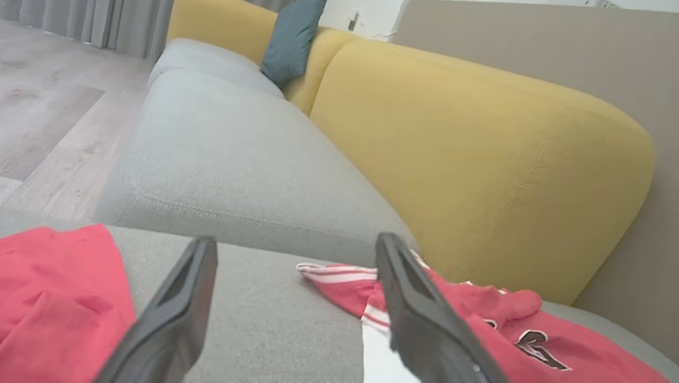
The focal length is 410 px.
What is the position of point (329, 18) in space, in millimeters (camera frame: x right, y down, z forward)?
(-68, -1116, 2700)

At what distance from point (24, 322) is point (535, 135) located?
28.25 inches

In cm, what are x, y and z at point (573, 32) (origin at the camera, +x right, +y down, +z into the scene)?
(56.4, -38.5, 105.8)

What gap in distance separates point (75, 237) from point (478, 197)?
2.071 feet

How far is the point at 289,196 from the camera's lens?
689 mm

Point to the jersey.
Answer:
[560,370]

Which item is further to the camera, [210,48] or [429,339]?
[210,48]

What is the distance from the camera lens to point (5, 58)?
195.8 cm

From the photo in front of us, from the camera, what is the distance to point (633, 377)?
0.46 meters

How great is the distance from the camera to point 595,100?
2.456 feet

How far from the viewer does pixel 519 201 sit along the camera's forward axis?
2.316ft

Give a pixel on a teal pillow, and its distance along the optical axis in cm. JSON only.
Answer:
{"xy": [293, 31], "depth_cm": 183.8}

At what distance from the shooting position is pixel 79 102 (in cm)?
176.6

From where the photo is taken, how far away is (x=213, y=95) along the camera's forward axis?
112.5 cm

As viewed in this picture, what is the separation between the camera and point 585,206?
0.73 m

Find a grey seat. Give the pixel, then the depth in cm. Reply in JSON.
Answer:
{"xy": [226, 160], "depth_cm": 70.8}

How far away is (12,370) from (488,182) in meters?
0.71

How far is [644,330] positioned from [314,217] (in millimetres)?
631

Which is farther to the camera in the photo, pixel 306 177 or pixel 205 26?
pixel 205 26

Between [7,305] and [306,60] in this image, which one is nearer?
[7,305]
